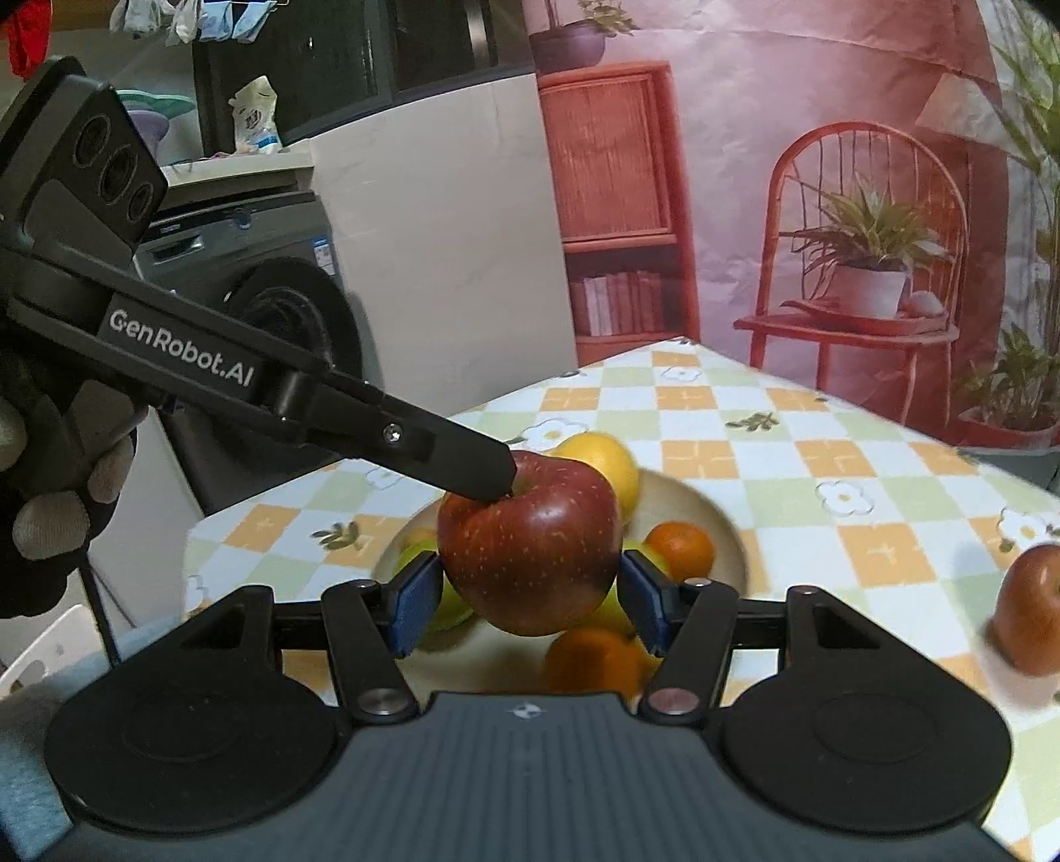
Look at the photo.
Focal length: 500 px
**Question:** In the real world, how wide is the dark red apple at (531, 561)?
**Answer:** 5 centimeters

